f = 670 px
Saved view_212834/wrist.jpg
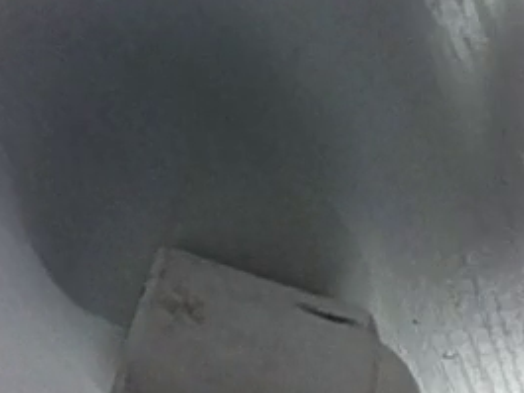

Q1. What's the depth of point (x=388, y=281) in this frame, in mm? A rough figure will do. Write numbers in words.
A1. one hundred one millimetres

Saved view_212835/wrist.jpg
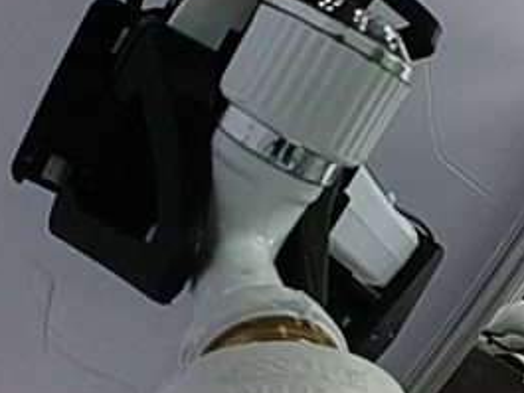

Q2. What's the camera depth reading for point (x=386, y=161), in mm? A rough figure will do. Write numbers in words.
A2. seven hundred four millimetres

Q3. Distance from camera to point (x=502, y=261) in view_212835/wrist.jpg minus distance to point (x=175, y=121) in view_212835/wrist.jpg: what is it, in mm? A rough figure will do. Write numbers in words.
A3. six hundred four millimetres

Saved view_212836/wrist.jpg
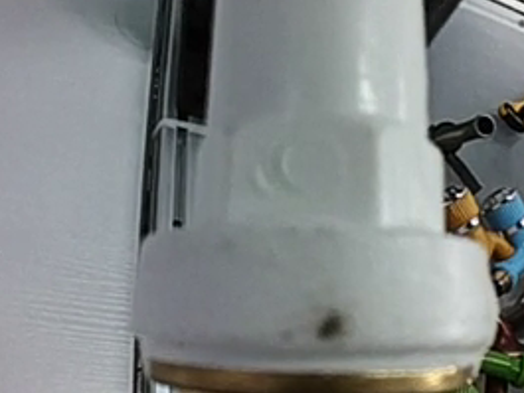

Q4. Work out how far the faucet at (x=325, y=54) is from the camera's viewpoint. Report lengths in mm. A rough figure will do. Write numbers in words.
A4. fifty-four millimetres

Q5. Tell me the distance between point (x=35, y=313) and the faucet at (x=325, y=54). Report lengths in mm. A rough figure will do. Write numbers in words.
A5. three hundred eighty-nine millimetres

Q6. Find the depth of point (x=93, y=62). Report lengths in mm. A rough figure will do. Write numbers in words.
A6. five hundred eleven millimetres

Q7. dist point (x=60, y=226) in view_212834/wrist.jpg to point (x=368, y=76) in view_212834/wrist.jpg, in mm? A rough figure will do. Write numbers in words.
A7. fifty millimetres

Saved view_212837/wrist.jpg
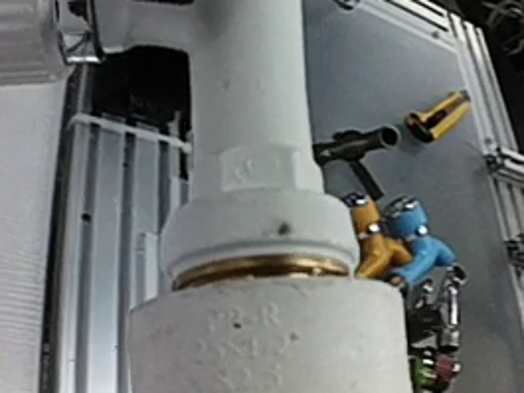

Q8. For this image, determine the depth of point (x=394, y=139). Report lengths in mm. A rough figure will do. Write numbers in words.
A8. six hundred thirty-eight millimetres

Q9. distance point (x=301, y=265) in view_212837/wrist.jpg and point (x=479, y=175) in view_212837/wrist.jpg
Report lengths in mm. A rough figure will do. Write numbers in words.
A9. seven hundred thirty-seven millimetres

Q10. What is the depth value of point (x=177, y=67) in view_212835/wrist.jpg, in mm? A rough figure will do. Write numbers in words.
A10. one hundred sixty-six millimetres

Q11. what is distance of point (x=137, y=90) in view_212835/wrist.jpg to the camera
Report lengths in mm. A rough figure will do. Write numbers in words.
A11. one hundred seventy millimetres

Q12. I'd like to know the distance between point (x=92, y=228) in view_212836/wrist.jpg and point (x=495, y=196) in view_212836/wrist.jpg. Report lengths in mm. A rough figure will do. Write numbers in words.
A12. three hundred forty-eight millimetres

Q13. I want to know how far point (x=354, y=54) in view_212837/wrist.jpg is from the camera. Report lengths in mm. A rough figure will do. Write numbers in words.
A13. seven hundred forty-two millimetres

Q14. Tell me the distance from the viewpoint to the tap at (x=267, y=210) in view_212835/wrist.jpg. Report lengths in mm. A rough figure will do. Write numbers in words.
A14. one hundred thirty-nine millimetres

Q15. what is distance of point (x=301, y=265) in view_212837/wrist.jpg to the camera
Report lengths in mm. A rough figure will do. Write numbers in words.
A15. eighty-two millimetres

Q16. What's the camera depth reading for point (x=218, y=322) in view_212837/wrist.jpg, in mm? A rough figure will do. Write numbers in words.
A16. seventy-three millimetres

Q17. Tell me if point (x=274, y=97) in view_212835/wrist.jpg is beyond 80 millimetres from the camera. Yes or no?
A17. yes

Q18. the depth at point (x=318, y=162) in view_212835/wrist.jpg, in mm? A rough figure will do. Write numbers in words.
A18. one hundred thirty-five millimetres

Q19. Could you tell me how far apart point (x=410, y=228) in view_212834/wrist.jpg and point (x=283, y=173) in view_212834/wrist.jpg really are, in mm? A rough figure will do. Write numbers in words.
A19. twenty millimetres

